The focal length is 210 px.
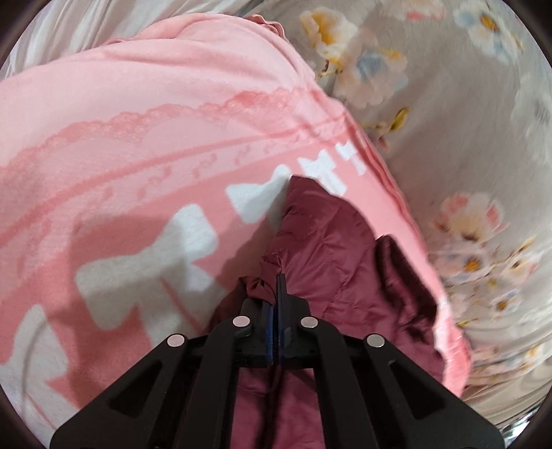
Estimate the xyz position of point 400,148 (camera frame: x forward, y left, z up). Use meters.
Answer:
(0.418, -0.297, 0.180)

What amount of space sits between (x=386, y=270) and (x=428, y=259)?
0.40m

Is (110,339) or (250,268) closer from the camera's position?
(110,339)

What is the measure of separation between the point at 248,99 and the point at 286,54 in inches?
7.45

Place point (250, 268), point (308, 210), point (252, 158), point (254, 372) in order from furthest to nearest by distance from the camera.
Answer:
point (252, 158), point (308, 210), point (250, 268), point (254, 372)

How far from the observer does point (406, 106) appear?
35.1 centimetres

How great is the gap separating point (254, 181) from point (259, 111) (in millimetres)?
128

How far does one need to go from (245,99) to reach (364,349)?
1.020ft

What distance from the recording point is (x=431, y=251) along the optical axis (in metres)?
0.50

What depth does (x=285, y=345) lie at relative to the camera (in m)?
0.07

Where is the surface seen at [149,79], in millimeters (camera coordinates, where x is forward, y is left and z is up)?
(180, 155, 176)

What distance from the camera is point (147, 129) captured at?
165 mm

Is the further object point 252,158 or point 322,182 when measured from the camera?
point 322,182

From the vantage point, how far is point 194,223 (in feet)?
0.52

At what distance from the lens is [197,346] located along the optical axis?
6.9cm

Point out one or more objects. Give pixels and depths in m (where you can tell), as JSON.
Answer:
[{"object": "bed", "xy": [466, 87]}, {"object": "pink blanket", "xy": [155, 120], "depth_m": 0.175}]

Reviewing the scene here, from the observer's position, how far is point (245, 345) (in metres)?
0.07

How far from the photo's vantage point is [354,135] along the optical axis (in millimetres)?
458
